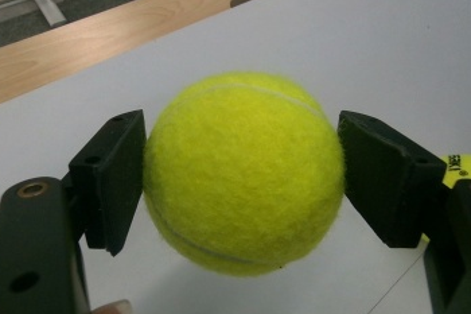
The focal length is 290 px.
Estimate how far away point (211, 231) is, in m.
0.09
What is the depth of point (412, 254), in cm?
21.0
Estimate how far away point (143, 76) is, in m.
0.28
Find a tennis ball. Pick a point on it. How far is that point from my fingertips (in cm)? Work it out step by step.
Where the fingertips would meet: pixel (234, 143), depth ≈ 10.8 cm
Tennis ball: pixel (242, 173), depth ≈ 8.5 cm
Forward = object depth − fingertip depth = 8.5 − 10.8 = -2.3 cm
Right of the fingertips ≈ 0.1 cm
Down from the fingertips ≈ 0.9 cm
Straight-line distance = √(forward² + right² + down²) = √((-2.3)² + 0.1² + 0.9²) = 2.5 cm
